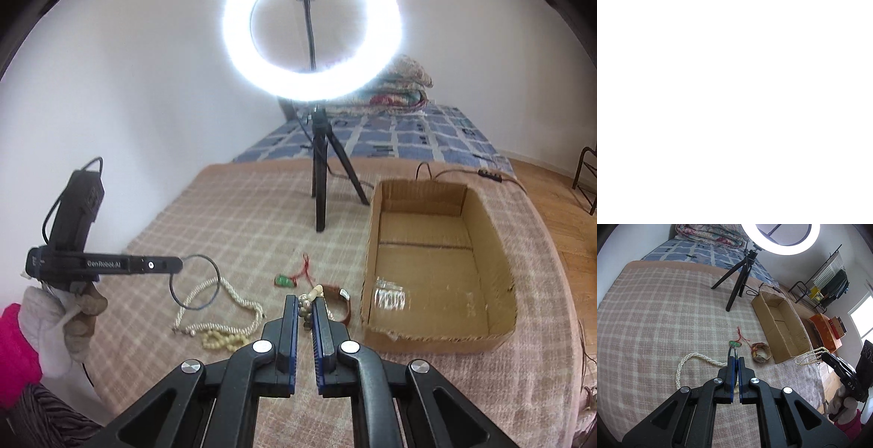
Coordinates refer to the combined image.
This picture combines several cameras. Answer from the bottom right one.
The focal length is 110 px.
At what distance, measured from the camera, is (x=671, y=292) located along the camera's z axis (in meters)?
0.27

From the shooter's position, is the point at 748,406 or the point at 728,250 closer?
the point at 748,406

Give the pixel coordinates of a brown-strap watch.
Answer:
(761, 352)

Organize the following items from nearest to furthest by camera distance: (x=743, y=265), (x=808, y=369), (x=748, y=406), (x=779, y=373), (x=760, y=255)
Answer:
(x=748, y=406)
(x=743, y=265)
(x=779, y=373)
(x=808, y=369)
(x=760, y=255)

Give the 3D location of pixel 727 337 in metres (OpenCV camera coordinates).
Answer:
(-0.020, 0.011, 0.278)

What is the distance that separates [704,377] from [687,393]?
15.3 centimetres

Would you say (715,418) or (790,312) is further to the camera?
(790,312)

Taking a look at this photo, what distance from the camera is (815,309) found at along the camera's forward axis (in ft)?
7.98

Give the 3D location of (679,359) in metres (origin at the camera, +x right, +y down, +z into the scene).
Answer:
(-0.117, 0.056, 0.196)

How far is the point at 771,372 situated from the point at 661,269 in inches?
21.58

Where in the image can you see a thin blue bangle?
[732,351]

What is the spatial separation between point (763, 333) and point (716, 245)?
3.267ft

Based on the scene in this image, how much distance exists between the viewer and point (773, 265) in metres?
1.52

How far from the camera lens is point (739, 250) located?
100.0 centimetres

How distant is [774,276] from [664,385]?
2178 millimetres

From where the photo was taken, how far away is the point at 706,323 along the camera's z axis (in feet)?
0.89

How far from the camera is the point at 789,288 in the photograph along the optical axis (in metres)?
2.00

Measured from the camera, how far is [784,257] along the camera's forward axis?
4.514 feet

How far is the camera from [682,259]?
411 mm
